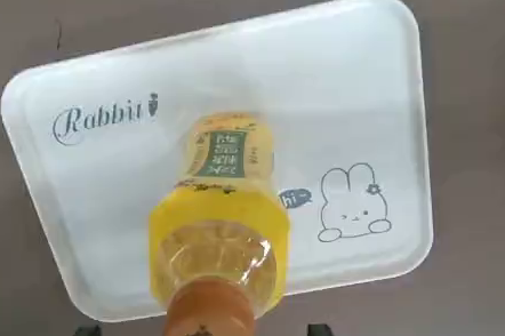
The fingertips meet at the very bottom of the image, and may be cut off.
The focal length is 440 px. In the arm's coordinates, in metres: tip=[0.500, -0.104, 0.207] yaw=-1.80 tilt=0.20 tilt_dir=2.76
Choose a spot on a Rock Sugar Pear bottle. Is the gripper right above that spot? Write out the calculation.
Rock Sugar Pear bottle: pixel (222, 208)
Where the gripper would land: (208, 335)
Offset right in the image ≈ 0.004 m
Offset up in the image ≈ 0.035 m
Image right, in the arm's axes = (cos(yaw), sin(yaw)) = (cos(-1.80), sin(-1.80)) = (-0.227, -0.974)
Image up, in the arm's axes = (-sin(yaw), cos(yaw)) = (0.974, -0.227)
Move = offset right * image right + offset up * image up = 0.004 * (-0.227, -0.974) + 0.035 * (0.974, -0.227) = (0.033, -0.012) m
Goal = tip + move = (0.500, -0.104) + (0.033, -0.012) = (0.533, -0.116) m
Length of the move = sqrt(0.033^2 + (-0.012)^2) = 0.035 m
Lined up (within 0.02 m)? 0.035 >= 0.02, so no
